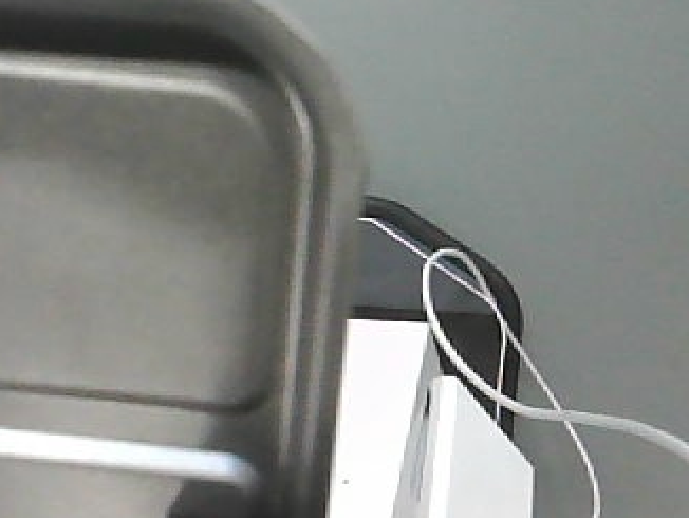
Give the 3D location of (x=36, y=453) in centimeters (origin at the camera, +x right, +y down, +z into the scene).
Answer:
(-3.5, 2.2, 11.6)

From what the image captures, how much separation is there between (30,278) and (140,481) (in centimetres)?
2.6

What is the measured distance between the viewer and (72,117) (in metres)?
0.114

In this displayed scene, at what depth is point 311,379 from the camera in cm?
11.7

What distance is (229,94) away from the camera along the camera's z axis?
0.114 meters

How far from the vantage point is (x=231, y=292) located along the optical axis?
0.114 meters

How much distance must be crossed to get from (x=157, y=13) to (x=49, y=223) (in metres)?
0.025

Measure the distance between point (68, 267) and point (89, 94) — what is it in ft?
0.063

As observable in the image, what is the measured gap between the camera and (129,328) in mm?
115

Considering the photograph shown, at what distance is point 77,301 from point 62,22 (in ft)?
0.098

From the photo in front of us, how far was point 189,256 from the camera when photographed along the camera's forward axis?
0.114 meters

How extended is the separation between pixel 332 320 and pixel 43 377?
0.033 m

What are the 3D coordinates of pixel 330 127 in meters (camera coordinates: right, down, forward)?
(-0.002, -0.014, 0.111)

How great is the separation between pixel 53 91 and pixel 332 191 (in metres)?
0.032

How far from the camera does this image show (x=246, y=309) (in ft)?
0.377

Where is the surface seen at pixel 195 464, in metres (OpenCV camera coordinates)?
(-0.017, 0.023, 0.116)

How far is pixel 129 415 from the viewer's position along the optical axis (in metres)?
0.116

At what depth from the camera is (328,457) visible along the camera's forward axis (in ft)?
0.388
